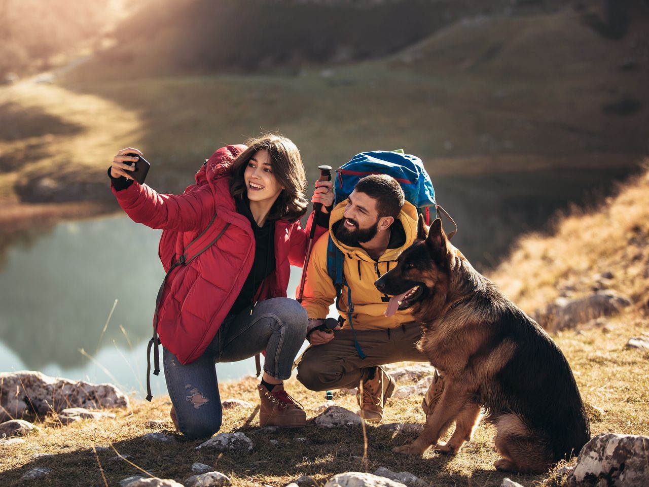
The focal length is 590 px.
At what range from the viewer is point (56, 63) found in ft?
222

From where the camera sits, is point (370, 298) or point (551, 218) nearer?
point (370, 298)

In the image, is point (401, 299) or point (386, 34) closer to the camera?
point (401, 299)

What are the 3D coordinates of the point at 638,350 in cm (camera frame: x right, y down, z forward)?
(358, 122, 679)

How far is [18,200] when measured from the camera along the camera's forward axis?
27.2 meters

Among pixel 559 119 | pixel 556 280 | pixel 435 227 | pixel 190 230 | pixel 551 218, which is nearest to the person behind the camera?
pixel 435 227

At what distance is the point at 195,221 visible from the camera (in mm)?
4824

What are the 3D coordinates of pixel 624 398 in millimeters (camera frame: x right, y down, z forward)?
(2802, 1449, 5543)

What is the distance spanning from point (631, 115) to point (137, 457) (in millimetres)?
39271

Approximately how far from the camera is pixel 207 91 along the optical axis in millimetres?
41938

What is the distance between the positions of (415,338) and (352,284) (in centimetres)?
78

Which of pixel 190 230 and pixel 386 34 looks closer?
pixel 190 230

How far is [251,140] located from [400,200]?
139 centimetres

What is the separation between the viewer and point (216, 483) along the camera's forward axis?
3.74 m

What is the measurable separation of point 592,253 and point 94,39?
8086 centimetres

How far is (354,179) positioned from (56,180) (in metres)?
26.8

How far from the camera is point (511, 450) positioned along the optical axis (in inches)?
163

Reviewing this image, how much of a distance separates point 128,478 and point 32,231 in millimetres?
21724

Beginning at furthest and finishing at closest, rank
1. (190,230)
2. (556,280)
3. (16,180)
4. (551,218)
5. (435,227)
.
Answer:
(16,180) > (551,218) > (556,280) > (190,230) > (435,227)

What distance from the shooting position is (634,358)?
658 cm

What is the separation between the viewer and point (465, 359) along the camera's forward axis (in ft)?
14.5

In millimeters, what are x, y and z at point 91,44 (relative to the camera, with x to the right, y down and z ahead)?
(-30232, -25824, 77125)

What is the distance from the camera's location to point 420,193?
17.5ft
